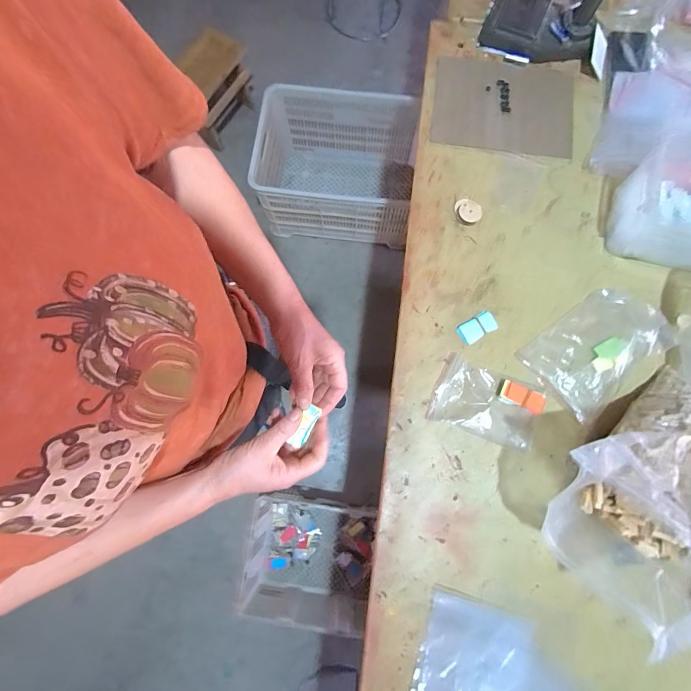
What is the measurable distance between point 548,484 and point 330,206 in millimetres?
1050

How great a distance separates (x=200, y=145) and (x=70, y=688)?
1.904 metres

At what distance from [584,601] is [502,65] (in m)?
1.003

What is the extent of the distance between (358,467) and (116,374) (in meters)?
1.147

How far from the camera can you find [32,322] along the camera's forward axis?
0.162 m

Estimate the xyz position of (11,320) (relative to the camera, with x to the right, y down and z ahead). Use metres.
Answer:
(-0.150, -0.011, 0.155)

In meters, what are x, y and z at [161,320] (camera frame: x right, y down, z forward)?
(-0.123, -0.017, 0.229)

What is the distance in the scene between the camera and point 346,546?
1220mm

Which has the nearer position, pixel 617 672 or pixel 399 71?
pixel 617 672

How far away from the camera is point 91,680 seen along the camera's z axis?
4.012 feet

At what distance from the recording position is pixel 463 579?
54.0 centimetres

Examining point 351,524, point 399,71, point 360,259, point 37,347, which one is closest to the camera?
point 37,347

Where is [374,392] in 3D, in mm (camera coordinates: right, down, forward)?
(113, 179, 1317)

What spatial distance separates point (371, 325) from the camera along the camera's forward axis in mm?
1393

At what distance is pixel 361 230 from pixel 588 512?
1136 millimetres

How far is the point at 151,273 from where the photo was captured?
219 millimetres

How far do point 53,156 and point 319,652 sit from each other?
1.458m

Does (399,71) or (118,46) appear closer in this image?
(118,46)

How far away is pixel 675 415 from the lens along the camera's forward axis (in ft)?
1.599

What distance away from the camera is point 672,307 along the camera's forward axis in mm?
633

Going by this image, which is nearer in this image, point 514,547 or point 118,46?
point 118,46

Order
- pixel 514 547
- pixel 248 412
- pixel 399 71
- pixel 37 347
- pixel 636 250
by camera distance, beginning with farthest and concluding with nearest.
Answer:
pixel 399 71 > pixel 636 250 > pixel 514 547 > pixel 248 412 > pixel 37 347

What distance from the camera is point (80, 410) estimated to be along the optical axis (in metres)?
0.196
